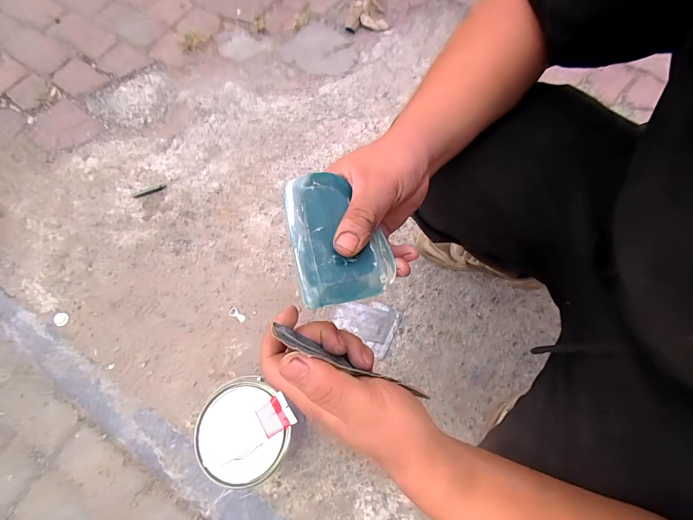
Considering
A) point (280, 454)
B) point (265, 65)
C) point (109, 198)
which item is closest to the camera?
point (280, 454)

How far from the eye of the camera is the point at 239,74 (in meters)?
0.939

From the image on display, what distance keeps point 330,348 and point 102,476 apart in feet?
2.378

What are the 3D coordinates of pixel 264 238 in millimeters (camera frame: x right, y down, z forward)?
(-203, -54, 817)

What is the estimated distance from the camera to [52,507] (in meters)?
0.649

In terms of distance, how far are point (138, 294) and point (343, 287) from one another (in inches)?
29.27

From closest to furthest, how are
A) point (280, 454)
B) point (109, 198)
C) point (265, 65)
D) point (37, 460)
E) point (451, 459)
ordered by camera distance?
point (451, 459) → point (280, 454) → point (37, 460) → point (109, 198) → point (265, 65)

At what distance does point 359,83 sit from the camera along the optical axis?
3.066ft

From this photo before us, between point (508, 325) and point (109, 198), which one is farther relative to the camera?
point (109, 198)

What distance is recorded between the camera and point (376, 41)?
99.4 cm

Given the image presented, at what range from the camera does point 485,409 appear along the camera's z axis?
2.215 ft

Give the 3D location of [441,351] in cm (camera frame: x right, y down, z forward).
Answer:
(20.8, 19.8, 71.7)

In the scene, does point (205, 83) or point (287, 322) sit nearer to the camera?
point (287, 322)

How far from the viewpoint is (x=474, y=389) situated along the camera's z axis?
0.691 m

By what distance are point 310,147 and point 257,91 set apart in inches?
10.25

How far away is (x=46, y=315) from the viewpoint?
29.98 inches

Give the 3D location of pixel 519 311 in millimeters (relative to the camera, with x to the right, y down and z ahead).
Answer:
(386, 116, 735)

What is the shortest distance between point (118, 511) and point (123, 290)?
1.475 ft

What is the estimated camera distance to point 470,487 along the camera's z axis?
0.715 feet

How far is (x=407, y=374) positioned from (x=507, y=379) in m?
0.210

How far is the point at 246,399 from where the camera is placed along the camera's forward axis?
1.787 ft

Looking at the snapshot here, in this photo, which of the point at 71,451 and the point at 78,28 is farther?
the point at 78,28

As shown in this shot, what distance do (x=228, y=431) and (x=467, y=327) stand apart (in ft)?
1.690
